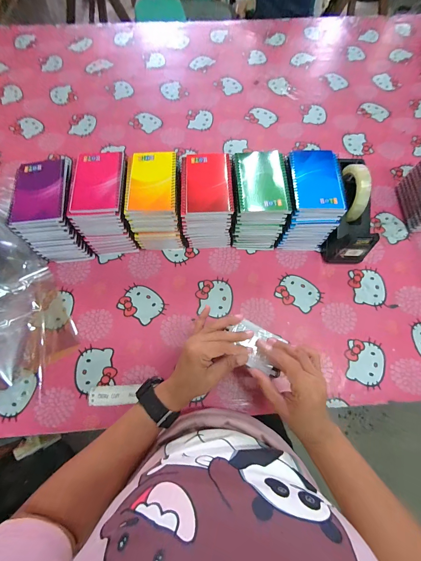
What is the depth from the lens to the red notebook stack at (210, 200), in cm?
51.1
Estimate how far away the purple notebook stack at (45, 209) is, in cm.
50.0
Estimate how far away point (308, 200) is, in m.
0.47
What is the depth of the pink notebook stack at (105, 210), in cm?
51.0
